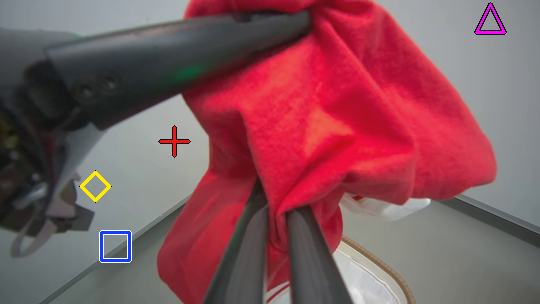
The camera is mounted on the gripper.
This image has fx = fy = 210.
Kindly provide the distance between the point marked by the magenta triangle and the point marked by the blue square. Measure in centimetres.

93.6

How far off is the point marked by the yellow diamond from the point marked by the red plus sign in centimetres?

18.9

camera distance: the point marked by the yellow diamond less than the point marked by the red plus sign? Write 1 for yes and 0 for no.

1

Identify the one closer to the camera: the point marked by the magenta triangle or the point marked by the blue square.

point marked by the magenta triangle

